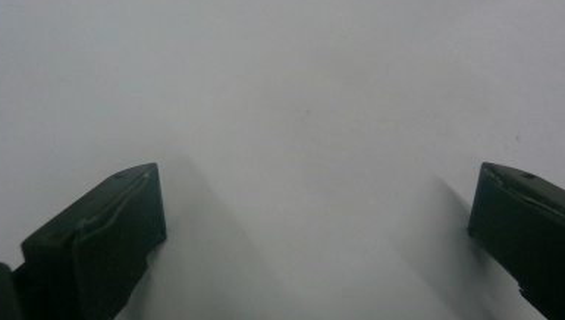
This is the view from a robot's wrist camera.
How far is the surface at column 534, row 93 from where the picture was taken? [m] ~0.124 m.
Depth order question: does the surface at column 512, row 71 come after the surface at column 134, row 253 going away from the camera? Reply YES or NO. YES.
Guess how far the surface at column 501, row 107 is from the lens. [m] ~0.121 m.
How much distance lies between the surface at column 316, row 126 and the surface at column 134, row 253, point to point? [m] ~0.073 m.
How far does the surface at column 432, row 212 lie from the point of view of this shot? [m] ~0.107 m.
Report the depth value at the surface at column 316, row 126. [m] ~0.119 m.
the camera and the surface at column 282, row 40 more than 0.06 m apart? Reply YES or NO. YES.
